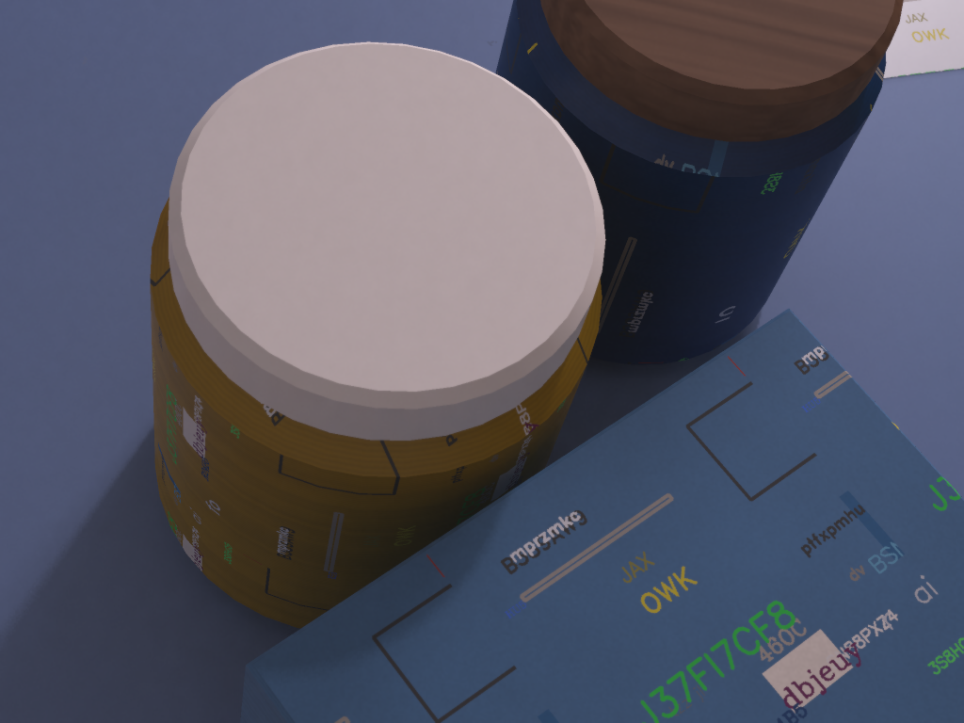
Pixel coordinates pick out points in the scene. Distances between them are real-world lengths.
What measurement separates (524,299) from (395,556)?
6.0 cm

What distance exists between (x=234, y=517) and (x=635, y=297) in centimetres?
9.9

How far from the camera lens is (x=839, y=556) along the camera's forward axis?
29.8 cm

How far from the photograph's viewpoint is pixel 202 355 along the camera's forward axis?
29.2 cm

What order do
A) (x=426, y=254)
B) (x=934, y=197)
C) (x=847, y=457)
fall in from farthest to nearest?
(x=934, y=197)
(x=847, y=457)
(x=426, y=254)

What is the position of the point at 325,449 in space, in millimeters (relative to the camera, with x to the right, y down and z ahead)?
(-25, 14, 288)

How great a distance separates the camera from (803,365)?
1.036ft

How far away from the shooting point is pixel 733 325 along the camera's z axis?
391mm

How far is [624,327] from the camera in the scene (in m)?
0.379

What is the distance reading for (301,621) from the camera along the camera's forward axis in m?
0.348

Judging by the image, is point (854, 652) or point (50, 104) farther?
point (50, 104)

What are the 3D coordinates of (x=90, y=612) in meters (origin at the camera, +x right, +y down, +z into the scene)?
(-0.078, 0.050, 0.353)

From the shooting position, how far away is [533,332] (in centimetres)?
28.4

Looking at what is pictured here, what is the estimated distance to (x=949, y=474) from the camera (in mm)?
397

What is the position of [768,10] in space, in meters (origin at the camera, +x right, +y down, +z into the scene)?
(0.052, -0.064, 0.325)

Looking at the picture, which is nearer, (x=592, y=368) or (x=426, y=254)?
(x=426, y=254)

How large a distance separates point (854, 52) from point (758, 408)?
0.224 feet

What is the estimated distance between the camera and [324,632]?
279 mm

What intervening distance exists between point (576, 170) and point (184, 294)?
0.069 meters

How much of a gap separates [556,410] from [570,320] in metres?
0.022

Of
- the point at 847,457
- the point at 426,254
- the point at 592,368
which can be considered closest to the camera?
the point at 426,254

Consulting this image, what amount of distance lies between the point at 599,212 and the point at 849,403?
58 millimetres
